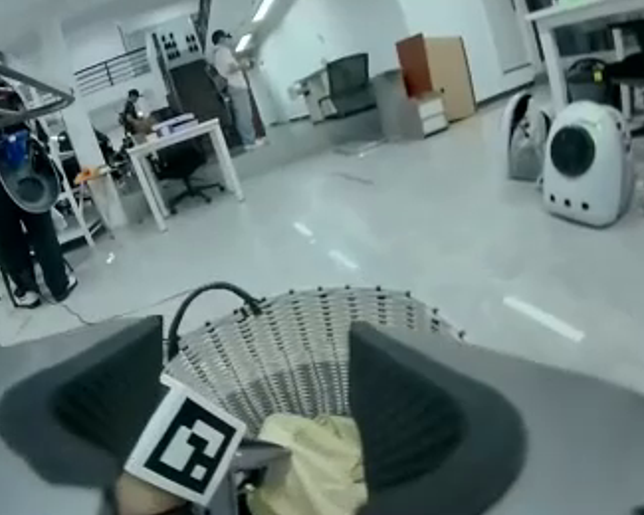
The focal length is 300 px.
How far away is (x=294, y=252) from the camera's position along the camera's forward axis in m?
1.471

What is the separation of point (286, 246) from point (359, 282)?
539 millimetres

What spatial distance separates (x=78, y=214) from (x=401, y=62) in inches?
150.95

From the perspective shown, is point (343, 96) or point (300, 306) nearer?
point (300, 306)

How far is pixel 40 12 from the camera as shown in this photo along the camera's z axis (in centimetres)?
160.8

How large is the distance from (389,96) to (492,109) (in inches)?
49.35

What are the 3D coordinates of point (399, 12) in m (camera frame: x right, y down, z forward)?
(0.965, -2.503, 2.515)

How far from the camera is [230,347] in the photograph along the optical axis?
431 millimetres

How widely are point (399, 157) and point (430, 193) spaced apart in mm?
942

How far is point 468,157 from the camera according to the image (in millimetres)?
1945

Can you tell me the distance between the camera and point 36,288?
1.501 meters

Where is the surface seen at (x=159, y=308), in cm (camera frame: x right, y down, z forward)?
(-72.8, 26.4, 126.9)

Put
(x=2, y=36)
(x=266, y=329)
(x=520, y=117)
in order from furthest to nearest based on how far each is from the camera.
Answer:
1. (x=2, y=36)
2. (x=520, y=117)
3. (x=266, y=329)

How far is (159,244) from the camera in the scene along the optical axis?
6.830ft

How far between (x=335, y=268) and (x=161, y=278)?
99.4 centimetres

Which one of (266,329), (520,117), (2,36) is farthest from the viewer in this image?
(2,36)

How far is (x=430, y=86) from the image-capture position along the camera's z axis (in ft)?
8.899

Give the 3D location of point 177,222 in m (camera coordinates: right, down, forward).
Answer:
(-1.291, -0.271, 2.473)

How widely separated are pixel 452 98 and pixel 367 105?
0.940 metres

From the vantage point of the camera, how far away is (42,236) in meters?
1.413

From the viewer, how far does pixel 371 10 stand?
2778mm

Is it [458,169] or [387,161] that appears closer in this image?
[458,169]

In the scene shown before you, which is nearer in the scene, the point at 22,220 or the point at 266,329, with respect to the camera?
the point at 266,329
